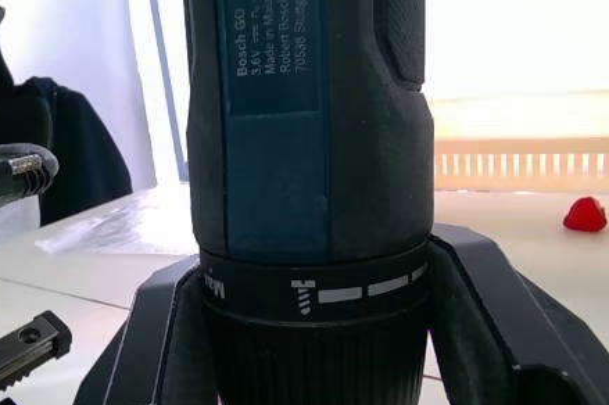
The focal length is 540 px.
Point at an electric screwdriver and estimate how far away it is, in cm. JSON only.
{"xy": [310, 131], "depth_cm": 7.0}
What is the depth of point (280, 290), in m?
0.075
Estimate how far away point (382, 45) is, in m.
0.069
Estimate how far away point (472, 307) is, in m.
0.068
